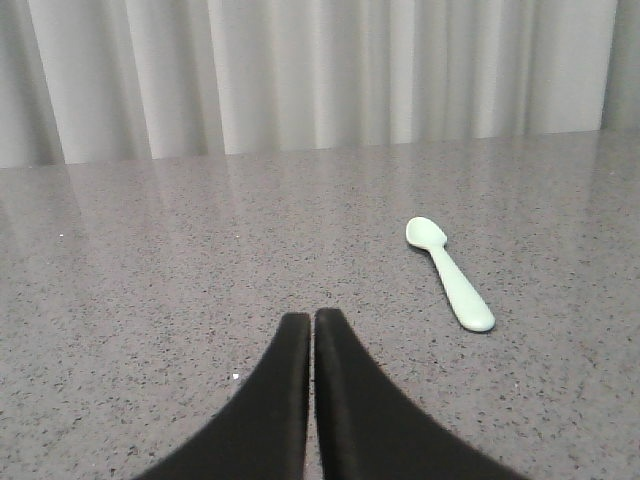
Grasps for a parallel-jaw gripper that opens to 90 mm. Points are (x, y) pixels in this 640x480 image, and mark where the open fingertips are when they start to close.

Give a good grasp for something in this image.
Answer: [[419, 272], [466, 267]]

